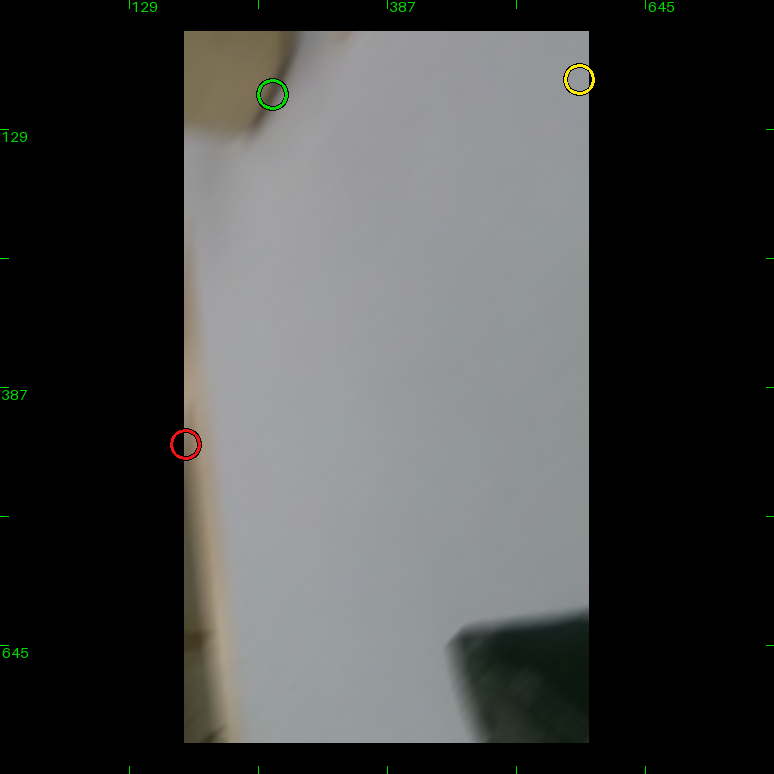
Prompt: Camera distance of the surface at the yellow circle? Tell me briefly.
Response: Its depth is about 22.2 cm.

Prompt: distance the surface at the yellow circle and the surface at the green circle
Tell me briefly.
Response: About 24.8 cm, straight-line.

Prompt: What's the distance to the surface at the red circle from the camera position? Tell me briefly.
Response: Somewhere near 171.4 cm.

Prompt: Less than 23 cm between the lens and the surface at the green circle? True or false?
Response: false

